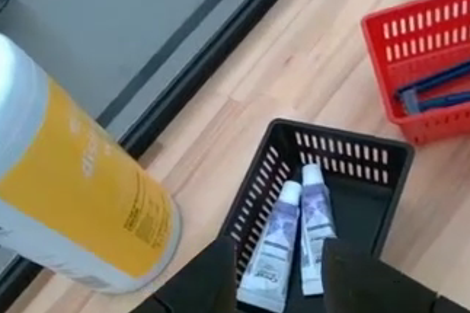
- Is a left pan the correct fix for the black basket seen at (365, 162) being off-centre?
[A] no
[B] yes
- A
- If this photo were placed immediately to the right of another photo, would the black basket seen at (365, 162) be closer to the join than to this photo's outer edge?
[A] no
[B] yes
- A
